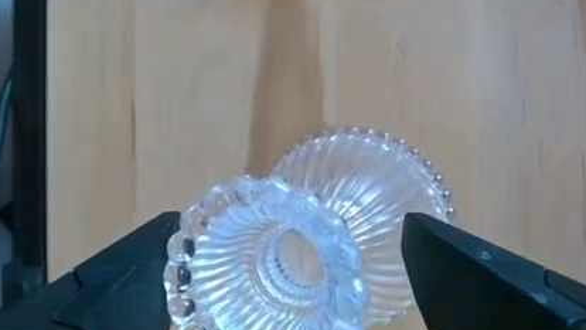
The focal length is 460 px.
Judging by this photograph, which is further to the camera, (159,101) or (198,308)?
(159,101)

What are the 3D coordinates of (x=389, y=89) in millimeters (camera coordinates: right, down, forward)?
(34, -26, 163)

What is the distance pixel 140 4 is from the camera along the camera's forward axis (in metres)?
0.195

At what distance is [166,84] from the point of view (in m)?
0.191

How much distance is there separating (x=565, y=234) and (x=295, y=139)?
92 mm

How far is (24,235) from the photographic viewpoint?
0.213 m

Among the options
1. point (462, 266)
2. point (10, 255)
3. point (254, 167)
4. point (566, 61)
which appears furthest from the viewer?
point (10, 255)

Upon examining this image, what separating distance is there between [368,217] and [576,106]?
0.072 meters

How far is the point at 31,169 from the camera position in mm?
213

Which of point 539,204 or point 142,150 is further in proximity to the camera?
point 142,150

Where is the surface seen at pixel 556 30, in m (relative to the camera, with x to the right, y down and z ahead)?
(0.082, -0.042, 0.148)

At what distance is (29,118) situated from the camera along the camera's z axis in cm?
21.4

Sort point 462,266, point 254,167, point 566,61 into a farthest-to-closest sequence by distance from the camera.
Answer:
point 254,167 → point 566,61 → point 462,266

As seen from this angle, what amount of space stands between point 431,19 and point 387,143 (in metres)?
0.045

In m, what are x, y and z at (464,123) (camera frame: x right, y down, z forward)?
(0.056, -0.014, 0.156)

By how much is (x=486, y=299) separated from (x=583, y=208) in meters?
0.090

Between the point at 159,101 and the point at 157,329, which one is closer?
the point at 157,329

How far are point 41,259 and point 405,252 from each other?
0.591ft

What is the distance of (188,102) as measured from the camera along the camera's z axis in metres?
0.187

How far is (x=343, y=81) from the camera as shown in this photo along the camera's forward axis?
0.551 ft

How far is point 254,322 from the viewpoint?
11.2 cm

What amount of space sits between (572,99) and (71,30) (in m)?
0.204

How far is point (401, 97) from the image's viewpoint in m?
0.162
